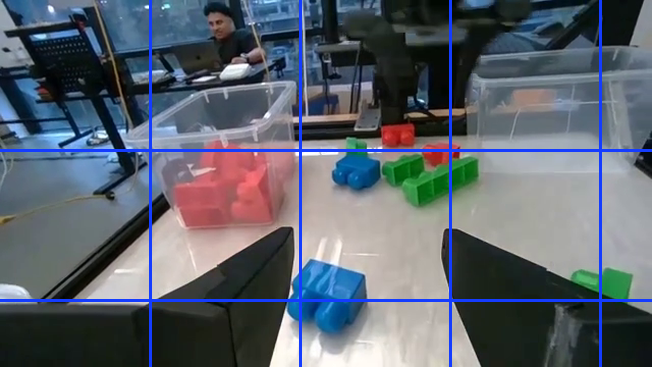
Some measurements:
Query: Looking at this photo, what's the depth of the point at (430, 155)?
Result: 56 cm
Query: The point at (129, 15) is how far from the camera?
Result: 315 cm
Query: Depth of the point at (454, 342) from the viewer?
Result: 28 cm
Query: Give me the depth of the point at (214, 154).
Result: 40 cm
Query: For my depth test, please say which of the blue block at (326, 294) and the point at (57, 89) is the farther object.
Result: the point at (57, 89)
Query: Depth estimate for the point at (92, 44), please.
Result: 201 cm
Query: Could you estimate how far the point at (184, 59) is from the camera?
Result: 216 cm
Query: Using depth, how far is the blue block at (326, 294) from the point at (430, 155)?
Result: 34 cm
